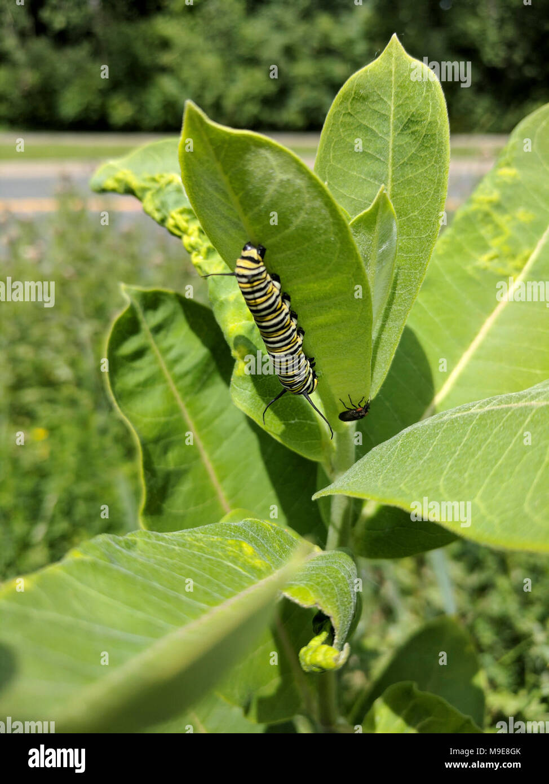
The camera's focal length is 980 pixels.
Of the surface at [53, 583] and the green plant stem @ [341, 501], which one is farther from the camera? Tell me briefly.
I'd go with the green plant stem @ [341, 501].
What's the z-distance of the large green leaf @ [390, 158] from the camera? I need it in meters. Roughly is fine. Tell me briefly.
0.24 m, roughly.
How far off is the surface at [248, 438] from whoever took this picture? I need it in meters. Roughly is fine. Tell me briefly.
Maybe 0.30 m.
